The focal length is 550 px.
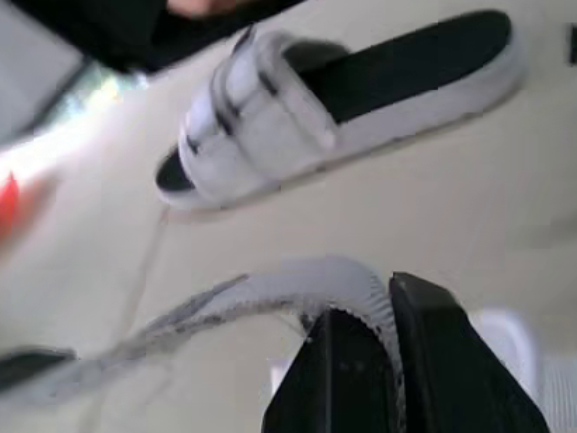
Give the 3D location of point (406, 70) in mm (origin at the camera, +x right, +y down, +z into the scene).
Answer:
(67, -82, 311)

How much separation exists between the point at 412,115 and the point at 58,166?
0.380 metres

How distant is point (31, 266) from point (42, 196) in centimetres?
11.1

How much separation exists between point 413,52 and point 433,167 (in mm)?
88

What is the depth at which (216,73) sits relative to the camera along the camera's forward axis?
0.332 meters

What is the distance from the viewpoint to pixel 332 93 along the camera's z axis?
0.331 m

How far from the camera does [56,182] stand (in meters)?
0.519

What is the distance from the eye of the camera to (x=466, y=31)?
12.28 inches

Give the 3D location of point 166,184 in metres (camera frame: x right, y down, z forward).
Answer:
(-0.078, -0.020, 0.367)

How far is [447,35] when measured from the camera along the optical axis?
1.045 feet

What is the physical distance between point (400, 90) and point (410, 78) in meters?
0.012

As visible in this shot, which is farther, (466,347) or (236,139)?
(236,139)

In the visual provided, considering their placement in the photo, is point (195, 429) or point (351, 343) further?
point (195, 429)

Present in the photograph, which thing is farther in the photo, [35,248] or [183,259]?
[35,248]

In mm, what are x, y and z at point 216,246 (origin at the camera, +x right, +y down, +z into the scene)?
(-39, 17, 310)

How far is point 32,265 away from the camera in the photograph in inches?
16.32

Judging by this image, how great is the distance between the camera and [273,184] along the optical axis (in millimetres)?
325

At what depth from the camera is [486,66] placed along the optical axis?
0.277 metres

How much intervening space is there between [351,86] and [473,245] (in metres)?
0.141

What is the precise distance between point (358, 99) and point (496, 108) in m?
0.075

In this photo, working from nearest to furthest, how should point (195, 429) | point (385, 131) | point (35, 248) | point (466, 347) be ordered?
1. point (466, 347)
2. point (195, 429)
3. point (385, 131)
4. point (35, 248)

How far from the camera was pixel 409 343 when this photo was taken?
0.227 ft

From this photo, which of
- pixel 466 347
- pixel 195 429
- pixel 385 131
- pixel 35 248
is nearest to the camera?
pixel 466 347
